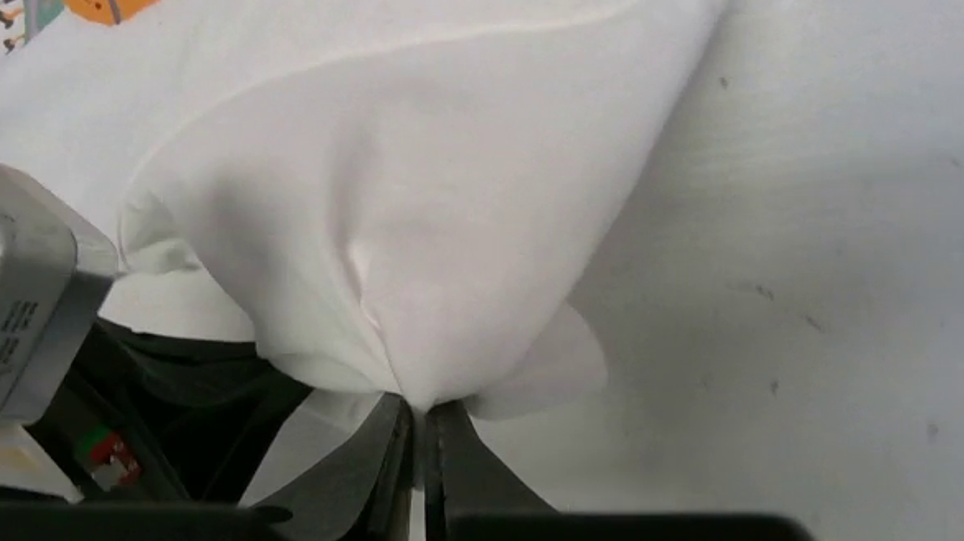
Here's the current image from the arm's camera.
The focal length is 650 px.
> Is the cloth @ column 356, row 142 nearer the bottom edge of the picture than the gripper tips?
No
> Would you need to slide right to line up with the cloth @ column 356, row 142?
No
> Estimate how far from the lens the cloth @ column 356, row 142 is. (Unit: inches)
7.5 inches
